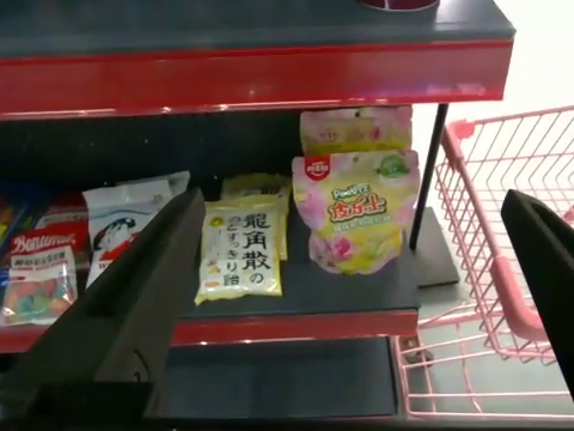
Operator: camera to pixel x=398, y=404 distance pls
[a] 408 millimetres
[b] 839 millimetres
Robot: [b] 839 millimetres
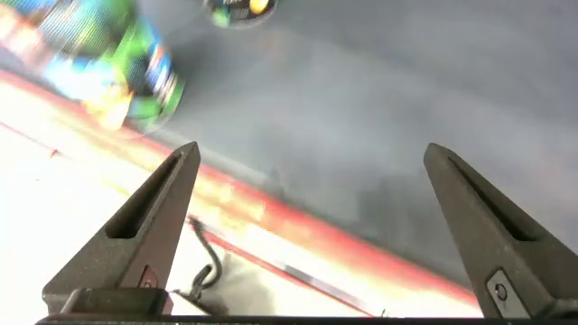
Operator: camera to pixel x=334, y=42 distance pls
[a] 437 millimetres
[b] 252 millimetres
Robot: [b] 252 millimetres
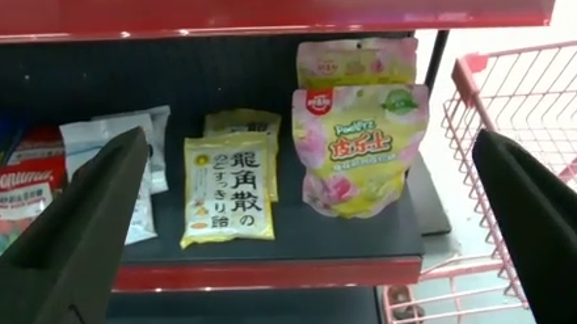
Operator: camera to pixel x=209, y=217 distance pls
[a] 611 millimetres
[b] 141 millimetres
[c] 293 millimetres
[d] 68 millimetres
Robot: [a] 611 millimetres
